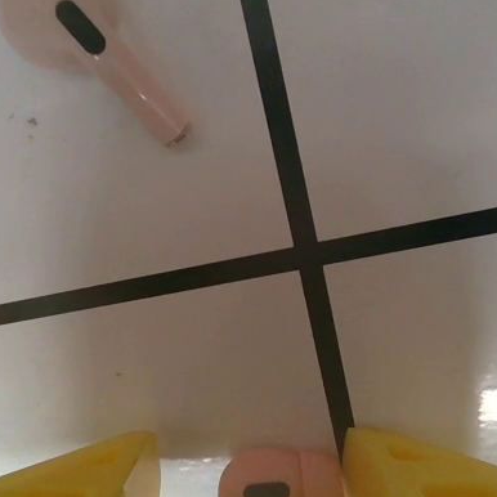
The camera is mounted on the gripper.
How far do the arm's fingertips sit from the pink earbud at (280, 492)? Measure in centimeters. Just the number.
1.1

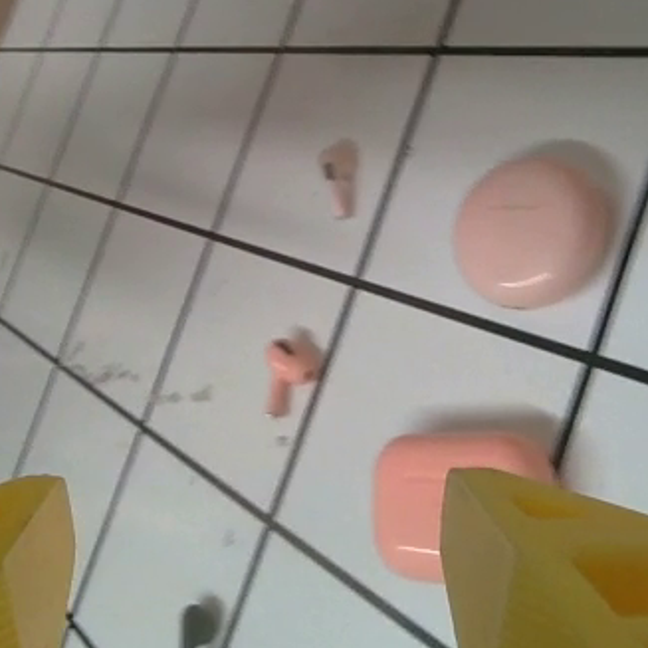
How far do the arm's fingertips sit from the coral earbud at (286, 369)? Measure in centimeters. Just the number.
22.1

